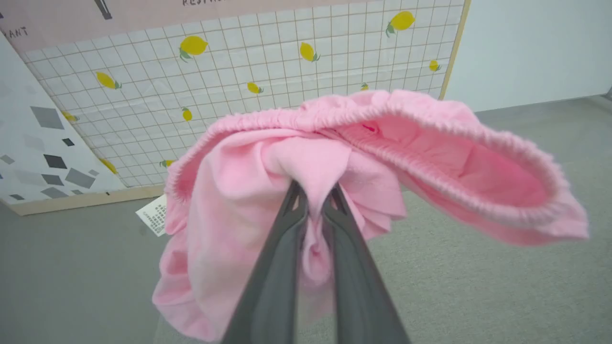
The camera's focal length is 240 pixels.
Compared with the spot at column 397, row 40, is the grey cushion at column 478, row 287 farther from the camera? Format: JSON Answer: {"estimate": false}
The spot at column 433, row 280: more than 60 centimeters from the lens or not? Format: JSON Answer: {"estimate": false}
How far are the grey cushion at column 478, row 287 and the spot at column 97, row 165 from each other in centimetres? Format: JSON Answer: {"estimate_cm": 115.8}
